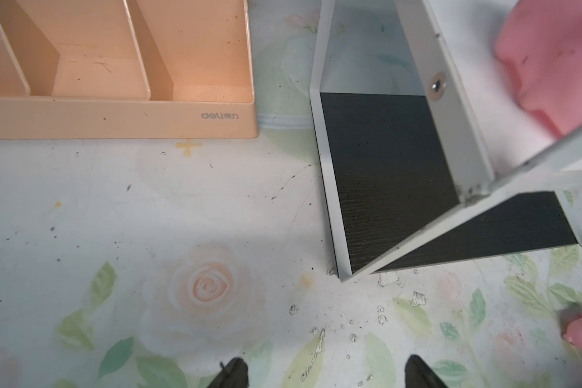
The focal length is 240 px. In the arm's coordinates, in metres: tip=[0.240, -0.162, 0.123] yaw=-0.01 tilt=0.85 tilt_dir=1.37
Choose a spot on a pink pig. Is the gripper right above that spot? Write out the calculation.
Pink pig: at (578, 62)
Where the gripper would land: (296, 339)
Gap right in the image ≈ 0.045 m
Gap up in the image ≈ 0.067 m
Image right, in the arm's axes = (cos(yaw), sin(yaw)) = (cos(-0.01), sin(-0.01)) = (1.000, -0.010)
Image up, in the arm's axes = (-sin(yaw), cos(yaw)) = (0.010, 1.000)
Move = gap right × image right + gap up × image up = 0.045 × (1.000, -0.010) + 0.067 × (0.010, 1.000) = (0.046, 0.067) m
Target = tip + move = (0.240, -0.162) + (0.046, 0.067) = (0.286, -0.095) m
Distance to move = √(0.046² + 0.067²) = 0.081 m
Lined up (within 0.02 m)? 0.081 ≥ 0.02, so no
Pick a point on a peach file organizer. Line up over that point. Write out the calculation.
Peach file organizer: at (107, 65)
Where the gripper would land: (296, 339)
Gap right in the image ≈ -0.174 m
Gap up in the image ≈ 0.208 m
Image right, in the arm's axes = (cos(yaw), sin(yaw)) = (cos(-0.01), sin(-0.01)) = (1.000, -0.010)
Image up, in the arm's axes = (-sin(yaw), cos(yaw)) = (0.010, 1.000)
Move = gap right × image right + gap up × image up = -0.174 × (1.000, -0.010) + 0.208 × (0.010, 1.000) = (-0.172, 0.210) m
Target = tip + move = (0.240, -0.162) + (-0.172, 0.210) = (0.068, 0.048) m
Distance to move = √((-0.172)² + 0.210²) = 0.271 m
Already lined up (within 0.02 m)? 0.271 ≥ 0.02, so no
